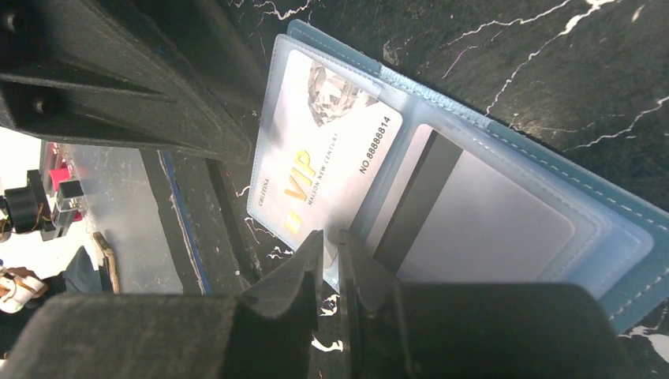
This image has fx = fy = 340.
In this photo, with respect to the card holder located at x=609, y=227, does the credit card located at x=328, y=138 appear left or right?
left
Hey, can you tell whether the gripper is left or right of the dark strip located at x=442, y=153 in this picture?
left
The card holder located at x=609, y=227 is the target. Does the credit card located at x=328, y=138 need to go farther from the camera or closer to it to reach it? Answer with one word.
closer
As seen in the frame, should the card holder located at x=609, y=227 be carried up or down to reach the credit card located at x=328, y=138?
up
vertically in the picture, does the card holder located at x=609, y=227 go down or up to reach the dark strip located at x=442, y=153?
up
